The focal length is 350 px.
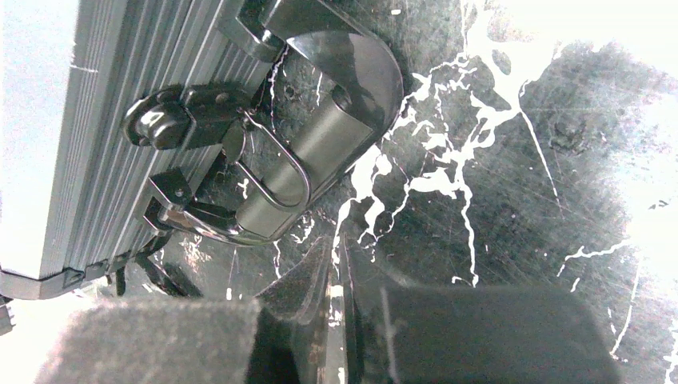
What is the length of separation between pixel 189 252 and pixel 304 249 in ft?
0.588

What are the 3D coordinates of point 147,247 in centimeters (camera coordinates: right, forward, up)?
(-13.2, 23.6, -3.6)

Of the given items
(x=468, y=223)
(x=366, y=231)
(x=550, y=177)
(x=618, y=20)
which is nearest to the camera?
(x=618, y=20)

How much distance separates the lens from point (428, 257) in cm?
15.3

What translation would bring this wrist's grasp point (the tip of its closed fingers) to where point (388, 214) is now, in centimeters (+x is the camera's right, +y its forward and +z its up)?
(2.4, 0.9, 1.1)

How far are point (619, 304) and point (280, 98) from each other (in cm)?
16.1

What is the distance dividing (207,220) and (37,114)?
87 millimetres

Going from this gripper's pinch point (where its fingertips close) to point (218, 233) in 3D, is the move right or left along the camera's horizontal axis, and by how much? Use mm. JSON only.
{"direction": "left", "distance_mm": 61}

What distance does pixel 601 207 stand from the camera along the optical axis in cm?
11.2

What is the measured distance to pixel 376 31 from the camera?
0.445ft

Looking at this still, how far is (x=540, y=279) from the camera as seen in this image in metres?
0.130

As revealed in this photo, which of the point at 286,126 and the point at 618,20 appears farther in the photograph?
the point at 286,126

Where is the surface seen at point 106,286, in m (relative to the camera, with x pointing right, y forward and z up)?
(-0.254, 0.375, -0.100)

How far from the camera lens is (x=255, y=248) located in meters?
0.219

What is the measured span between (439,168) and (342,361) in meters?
0.132

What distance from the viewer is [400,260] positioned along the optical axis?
161 millimetres

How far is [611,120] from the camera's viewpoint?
105 millimetres

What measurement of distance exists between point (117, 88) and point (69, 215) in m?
0.074

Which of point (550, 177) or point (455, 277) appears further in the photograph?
point (455, 277)

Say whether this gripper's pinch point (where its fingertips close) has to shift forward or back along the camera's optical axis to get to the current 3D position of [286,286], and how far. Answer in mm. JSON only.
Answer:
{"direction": "back", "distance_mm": 63}

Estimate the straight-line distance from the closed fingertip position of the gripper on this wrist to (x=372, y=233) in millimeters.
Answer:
24

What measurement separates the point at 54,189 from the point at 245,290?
0.136 m

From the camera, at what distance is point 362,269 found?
0.100 metres

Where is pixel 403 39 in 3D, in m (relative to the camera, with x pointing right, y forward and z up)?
(0.024, 0.131, 0.059)

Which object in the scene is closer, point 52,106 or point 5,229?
point 52,106

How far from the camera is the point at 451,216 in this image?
5.58 inches

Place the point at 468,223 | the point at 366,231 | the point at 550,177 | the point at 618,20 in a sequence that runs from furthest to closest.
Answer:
1. the point at 366,231
2. the point at 468,223
3. the point at 550,177
4. the point at 618,20
